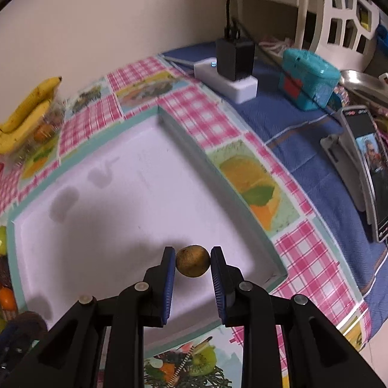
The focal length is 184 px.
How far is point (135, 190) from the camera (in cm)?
19.0
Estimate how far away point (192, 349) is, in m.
0.126
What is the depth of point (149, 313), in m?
0.065
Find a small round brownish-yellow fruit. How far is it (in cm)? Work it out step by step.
Position in the image: (192, 261)
Opposite edges: (192, 244), (192, 277)
Apparent size = 277 − 244 = 33 px
Real size ≈ 2.3 cm
Distance = focal length × real size / apparent size = 184 × 2.3 / 33 = 12.8 cm
